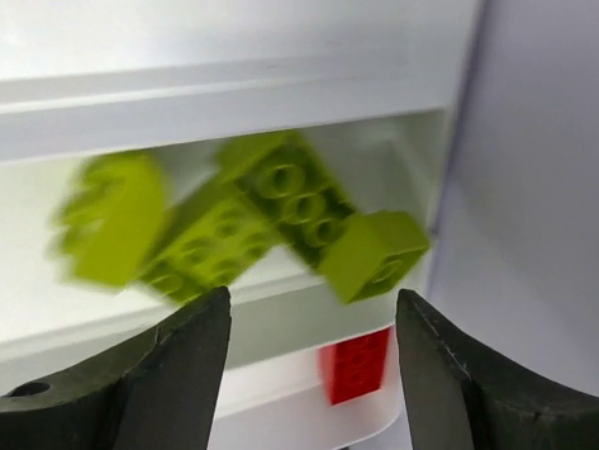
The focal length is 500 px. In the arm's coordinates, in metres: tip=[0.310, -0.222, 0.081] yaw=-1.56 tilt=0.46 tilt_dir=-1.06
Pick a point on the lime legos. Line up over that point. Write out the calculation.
Lime legos: at (218, 233)
Spot straight below the gripper: (267, 220)
Error right in the picture ≈ -0.018 m
Error up in the picture ≈ -0.001 m
Picture right, in the arm's axes = (cos(yaw), sin(yaw)) = (cos(-1.56), sin(-1.56)) = (0.011, -1.000)
Picture up, in the arm's axes = (-sin(yaw), cos(yaw)) = (1.000, 0.011)
Move = error right × picture right + error up × picture up = -0.018 × (0.011, -1.000) + (-0.001) × (1.000, 0.011) = (-0.001, 0.018) m
Target = tip + move = (0.310, -0.222) + (-0.001, 0.018) = (0.309, -0.204) m
Distance to move = √((-0.001)² + 0.018²) = 0.018 m
Lined up before the move (within 0.02 m)? 0.018 < 0.02, so yes
